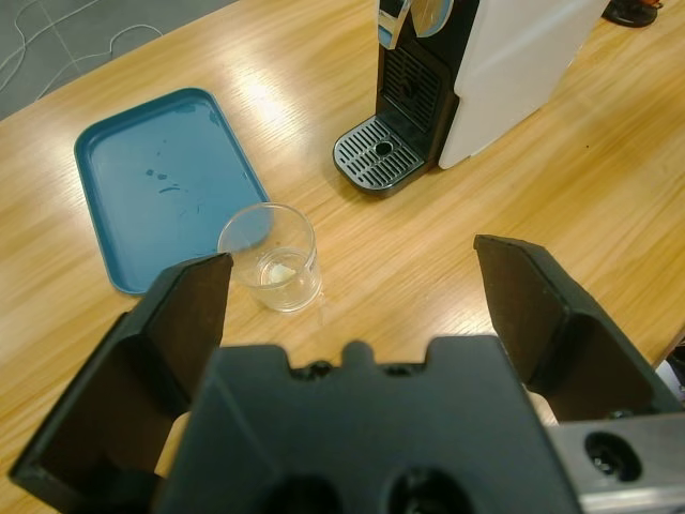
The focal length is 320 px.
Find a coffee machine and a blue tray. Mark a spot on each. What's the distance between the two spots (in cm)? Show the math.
Coffee machine: at (467, 66), depth: about 23.2 cm
Blue tray: at (167, 174), depth: about 35.8 cm
Difference across the image: about 29.4 cm
Depth difference = 35.8 - 23.2 = 12.6 cm
Straight-line distance = sqrt(difference across the image^2 + depth difference^2) = sqrt(29.4^2 + 12.6^2) = 32.0 cm
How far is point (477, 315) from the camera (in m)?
0.303
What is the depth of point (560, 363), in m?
0.079
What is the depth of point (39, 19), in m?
1.646
